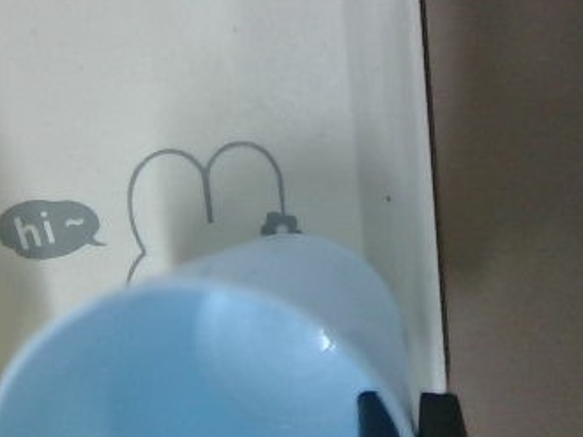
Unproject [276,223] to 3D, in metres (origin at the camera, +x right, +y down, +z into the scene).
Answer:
(-0.004, 0.001, 0.219)

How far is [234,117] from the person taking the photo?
0.703 ft

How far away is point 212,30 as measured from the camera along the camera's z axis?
214 mm

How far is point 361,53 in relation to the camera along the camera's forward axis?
0.210 metres

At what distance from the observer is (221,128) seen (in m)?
0.214

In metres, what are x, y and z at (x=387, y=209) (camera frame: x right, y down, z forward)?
(0.026, -0.002, 0.220)

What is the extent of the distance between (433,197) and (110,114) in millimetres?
88

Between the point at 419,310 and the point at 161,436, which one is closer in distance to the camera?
the point at 161,436

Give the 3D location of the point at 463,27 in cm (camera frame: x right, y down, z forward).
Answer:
(4.5, -4.9, 20.6)

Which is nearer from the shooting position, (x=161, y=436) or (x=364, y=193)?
(x=161, y=436)

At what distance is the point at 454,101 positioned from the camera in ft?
0.694

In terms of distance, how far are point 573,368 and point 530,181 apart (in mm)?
55

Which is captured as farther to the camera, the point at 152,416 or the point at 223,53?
the point at 223,53

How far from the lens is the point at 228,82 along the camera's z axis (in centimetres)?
21.4

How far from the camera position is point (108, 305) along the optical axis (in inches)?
7.05

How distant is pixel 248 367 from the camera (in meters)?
0.211

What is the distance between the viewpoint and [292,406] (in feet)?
0.692

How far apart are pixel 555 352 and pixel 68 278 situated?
0.135 metres

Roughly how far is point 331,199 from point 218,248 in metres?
0.033

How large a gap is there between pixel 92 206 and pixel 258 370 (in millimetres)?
62

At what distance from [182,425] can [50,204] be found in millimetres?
70
